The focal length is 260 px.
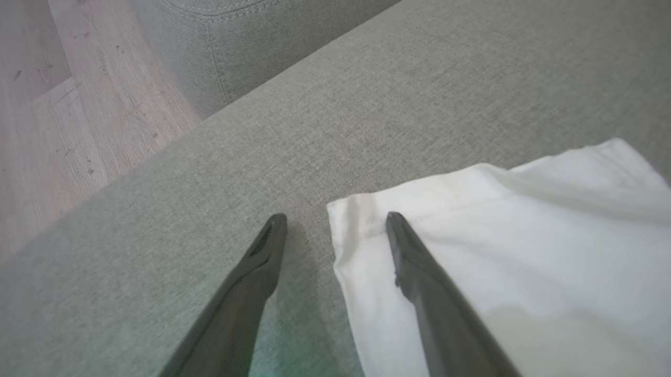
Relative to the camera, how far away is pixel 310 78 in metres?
0.149

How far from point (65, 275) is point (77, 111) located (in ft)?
2.499

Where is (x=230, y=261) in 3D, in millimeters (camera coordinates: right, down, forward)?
(-45, 27, 110)

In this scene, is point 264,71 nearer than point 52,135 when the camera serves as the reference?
Yes

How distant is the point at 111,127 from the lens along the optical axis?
592 mm

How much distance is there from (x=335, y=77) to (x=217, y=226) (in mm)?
104

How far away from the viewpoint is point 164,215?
12.5 centimetres

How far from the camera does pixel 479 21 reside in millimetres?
150

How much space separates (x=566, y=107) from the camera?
0.119 metres

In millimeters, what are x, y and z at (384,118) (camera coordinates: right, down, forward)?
(25, -42, 130)

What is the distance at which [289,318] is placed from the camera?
0.099 m

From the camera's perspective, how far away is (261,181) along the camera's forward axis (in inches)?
4.93

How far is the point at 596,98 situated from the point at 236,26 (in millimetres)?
267

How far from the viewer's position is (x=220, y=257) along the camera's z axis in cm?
11.2

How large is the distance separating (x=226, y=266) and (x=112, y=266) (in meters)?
0.060

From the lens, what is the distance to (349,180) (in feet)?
0.389

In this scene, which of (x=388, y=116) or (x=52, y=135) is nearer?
(x=388, y=116)

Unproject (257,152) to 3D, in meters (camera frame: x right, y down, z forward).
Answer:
(-0.041, -0.025, 0.133)

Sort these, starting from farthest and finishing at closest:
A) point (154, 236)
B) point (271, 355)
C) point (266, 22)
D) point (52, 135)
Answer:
point (52, 135), point (266, 22), point (154, 236), point (271, 355)

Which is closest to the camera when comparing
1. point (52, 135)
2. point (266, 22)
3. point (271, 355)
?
point (271, 355)

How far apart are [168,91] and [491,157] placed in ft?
2.417

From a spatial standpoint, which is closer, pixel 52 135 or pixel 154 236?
pixel 154 236
